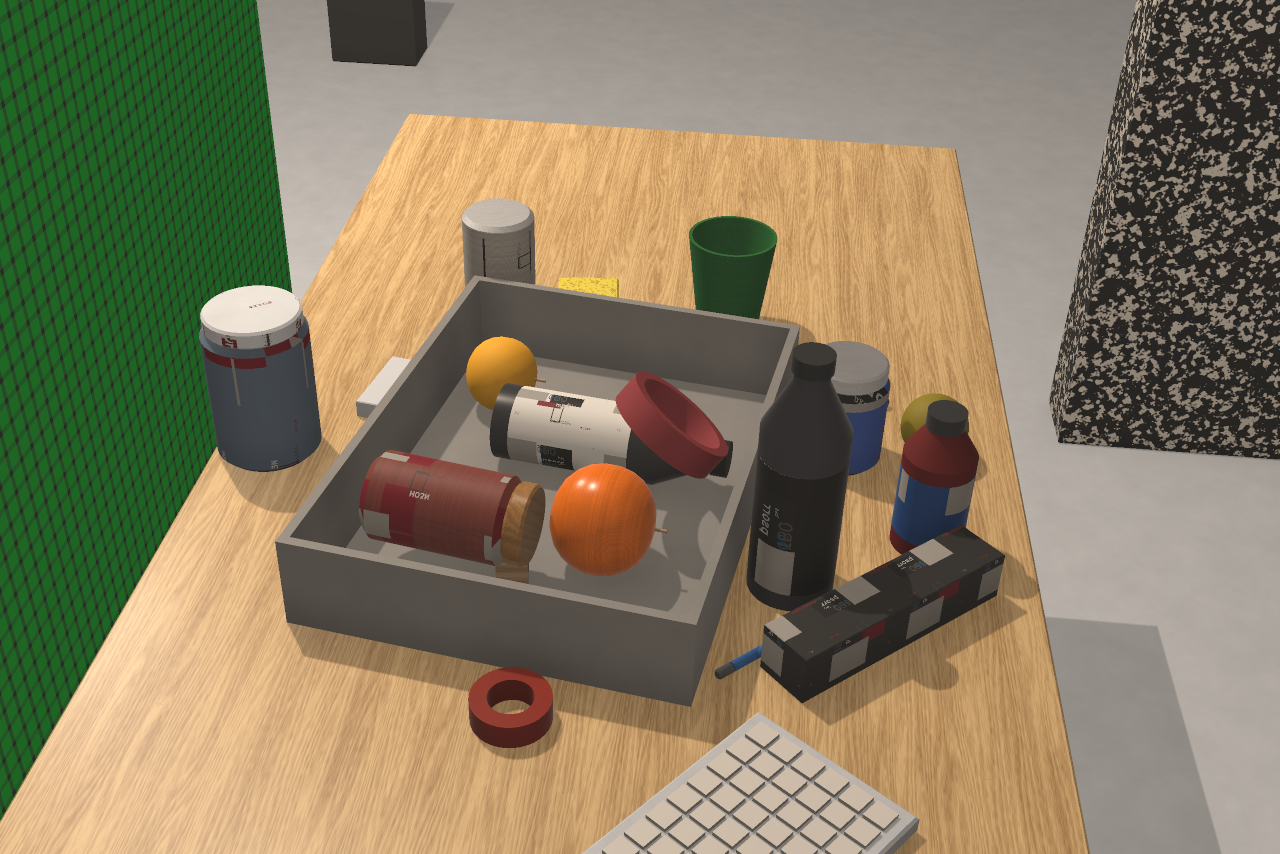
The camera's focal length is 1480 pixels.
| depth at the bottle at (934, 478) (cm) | 110 |
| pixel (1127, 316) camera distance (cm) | 242 |
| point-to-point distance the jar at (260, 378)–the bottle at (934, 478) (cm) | 53 |
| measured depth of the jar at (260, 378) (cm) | 116 |
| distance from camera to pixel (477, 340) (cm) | 136 |
